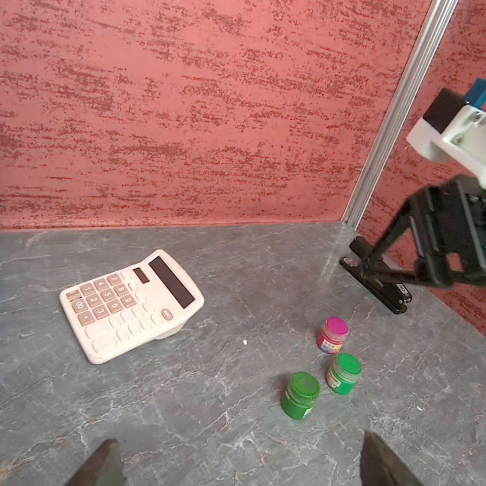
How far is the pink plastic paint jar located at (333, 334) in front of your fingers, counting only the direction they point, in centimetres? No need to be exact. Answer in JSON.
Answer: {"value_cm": 30}
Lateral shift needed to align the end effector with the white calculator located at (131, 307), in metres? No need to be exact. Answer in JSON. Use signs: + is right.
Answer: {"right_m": -0.13}
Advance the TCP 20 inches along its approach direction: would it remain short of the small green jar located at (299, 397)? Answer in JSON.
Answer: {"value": false}
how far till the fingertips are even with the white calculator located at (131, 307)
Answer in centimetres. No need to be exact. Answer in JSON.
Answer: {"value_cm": 28}
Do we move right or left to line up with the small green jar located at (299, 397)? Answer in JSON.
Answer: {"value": "right"}
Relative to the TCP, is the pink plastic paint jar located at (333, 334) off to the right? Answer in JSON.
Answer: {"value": true}
